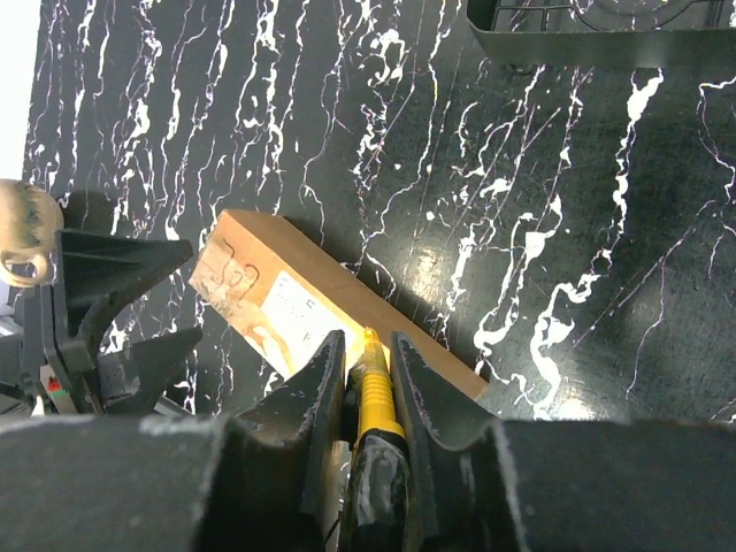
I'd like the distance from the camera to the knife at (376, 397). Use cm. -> About 10.7 cm from the camera.
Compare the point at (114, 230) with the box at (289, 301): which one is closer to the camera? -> The box at (289, 301), I think.
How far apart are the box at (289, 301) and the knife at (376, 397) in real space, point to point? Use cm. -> 22.4 cm
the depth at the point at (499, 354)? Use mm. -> 326 mm from the camera.
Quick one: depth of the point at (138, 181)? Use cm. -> Looks like 50.6 cm.
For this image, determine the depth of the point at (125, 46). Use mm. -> I'd estimate 509 mm.
